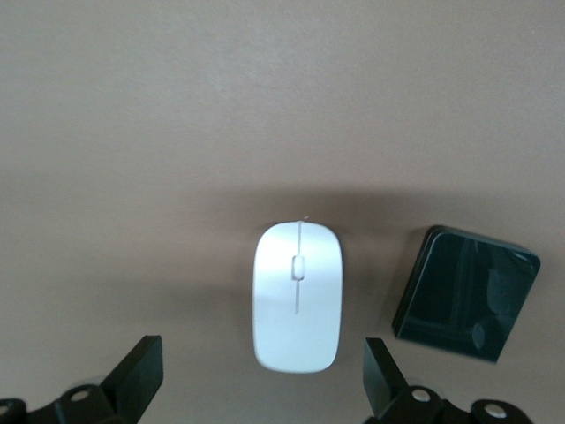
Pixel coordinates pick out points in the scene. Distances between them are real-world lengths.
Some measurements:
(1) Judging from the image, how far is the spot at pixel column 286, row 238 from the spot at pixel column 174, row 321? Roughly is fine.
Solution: 4 inches
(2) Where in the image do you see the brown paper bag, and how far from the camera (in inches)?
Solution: not in this picture
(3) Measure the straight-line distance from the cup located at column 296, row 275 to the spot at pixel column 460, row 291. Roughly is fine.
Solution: no cup in this image
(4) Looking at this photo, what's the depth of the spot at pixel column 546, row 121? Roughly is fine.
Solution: 8 inches
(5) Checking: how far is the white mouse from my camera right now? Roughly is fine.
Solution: 9 inches
